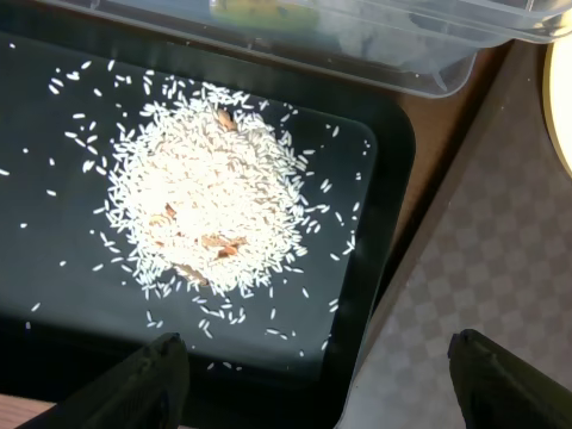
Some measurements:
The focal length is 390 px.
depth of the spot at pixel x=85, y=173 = 0.226 m.
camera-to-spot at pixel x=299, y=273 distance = 0.231 m.
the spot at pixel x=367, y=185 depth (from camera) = 0.222 m.
